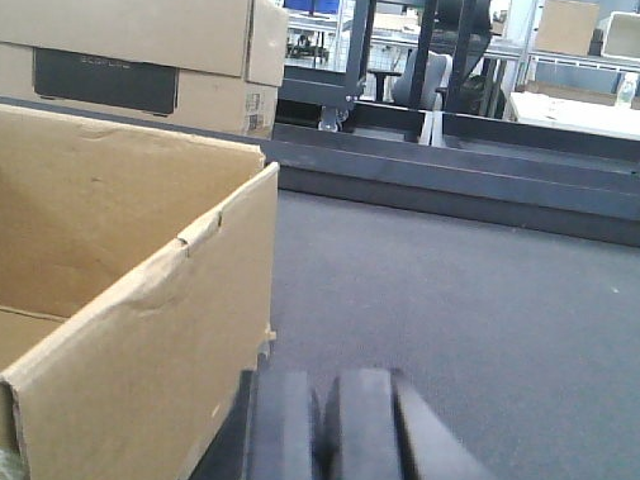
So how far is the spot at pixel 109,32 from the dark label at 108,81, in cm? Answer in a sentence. The 3D distance between the spot at pixel 109,32 and the dark label at 108,81 comes to 8 cm.
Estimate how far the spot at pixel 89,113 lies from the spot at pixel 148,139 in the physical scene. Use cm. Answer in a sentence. The spot at pixel 148,139 and the spot at pixel 89,113 are 61 cm apart.
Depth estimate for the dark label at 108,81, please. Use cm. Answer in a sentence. From the lens, the dark label at 108,81 is about 107 cm away.
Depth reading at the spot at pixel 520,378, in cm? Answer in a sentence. Looking through the camera, the spot at pixel 520,378 is about 60 cm away.
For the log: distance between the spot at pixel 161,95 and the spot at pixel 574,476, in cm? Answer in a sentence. A string stretched from the spot at pixel 161,95 to the spot at pixel 574,476 would measure 86 cm.
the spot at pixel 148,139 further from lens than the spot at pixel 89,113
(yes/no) no
